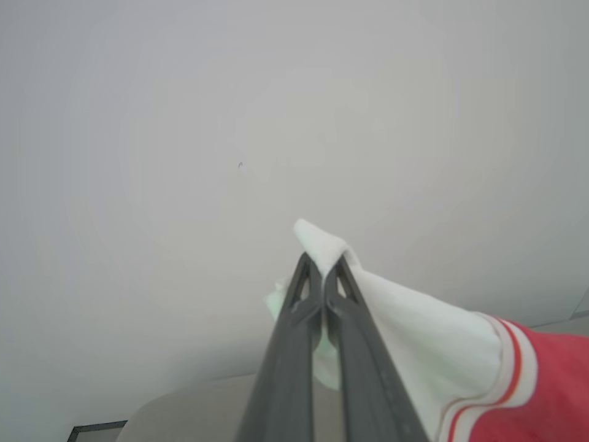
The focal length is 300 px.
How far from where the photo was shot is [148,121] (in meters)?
0.39

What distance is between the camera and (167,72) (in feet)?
1.19

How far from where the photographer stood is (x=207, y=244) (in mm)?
492

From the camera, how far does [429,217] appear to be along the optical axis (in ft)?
1.51

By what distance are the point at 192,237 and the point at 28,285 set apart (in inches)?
11.65

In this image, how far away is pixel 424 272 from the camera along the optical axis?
0.52 m

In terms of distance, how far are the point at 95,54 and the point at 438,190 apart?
0.47 metres

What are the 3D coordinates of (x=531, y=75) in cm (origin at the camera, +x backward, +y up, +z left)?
(-35.7, 19.2, -31.0)

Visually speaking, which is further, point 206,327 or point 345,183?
point 206,327

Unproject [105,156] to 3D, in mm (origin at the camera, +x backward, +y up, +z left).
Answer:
(-420, 86, 251)

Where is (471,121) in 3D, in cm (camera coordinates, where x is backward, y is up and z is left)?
(-38.4, 13.6, -24.0)

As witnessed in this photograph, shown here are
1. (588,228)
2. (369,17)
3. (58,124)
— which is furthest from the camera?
(588,228)

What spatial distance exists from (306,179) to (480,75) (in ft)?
0.87

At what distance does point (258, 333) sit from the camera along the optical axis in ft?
1.98

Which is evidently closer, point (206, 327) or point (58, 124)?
point (58, 124)

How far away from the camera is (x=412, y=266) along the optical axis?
51.4 cm

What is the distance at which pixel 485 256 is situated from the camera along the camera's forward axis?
0.51 metres

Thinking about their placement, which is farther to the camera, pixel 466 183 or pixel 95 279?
pixel 95 279

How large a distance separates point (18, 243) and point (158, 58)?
1.224ft

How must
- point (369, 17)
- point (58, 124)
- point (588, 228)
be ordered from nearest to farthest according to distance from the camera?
1. point (369, 17)
2. point (58, 124)
3. point (588, 228)

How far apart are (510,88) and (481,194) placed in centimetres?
15.4

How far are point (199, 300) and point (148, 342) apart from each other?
16.5 centimetres

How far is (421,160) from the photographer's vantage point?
16.20 inches
